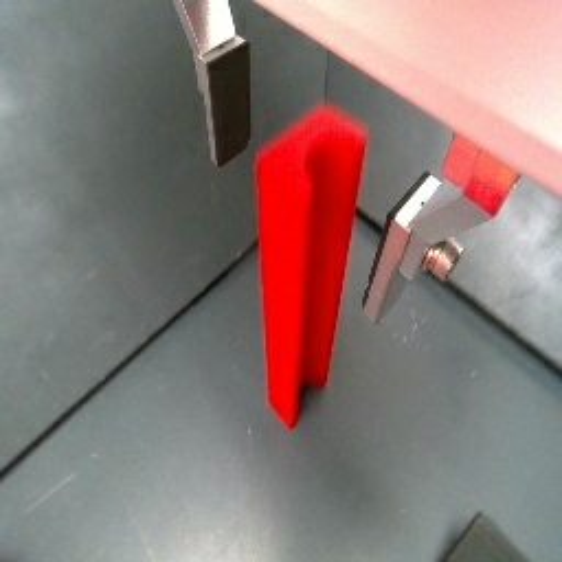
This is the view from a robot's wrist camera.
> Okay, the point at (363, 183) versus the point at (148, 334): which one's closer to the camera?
point at (148, 334)
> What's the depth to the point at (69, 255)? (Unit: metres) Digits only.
0.226
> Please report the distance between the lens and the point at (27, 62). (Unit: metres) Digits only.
0.213
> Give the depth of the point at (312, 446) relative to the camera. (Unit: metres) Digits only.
0.223
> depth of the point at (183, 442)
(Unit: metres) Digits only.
0.225
